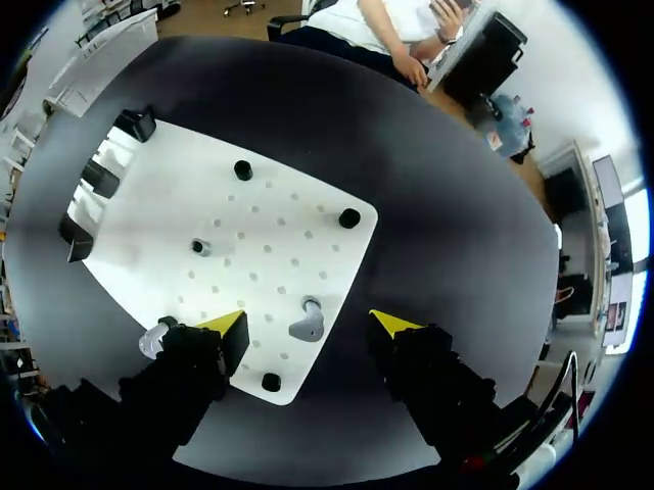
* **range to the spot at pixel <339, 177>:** 0.161 meters
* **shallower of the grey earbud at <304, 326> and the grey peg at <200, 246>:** the grey earbud
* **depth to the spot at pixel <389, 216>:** 0.160 meters
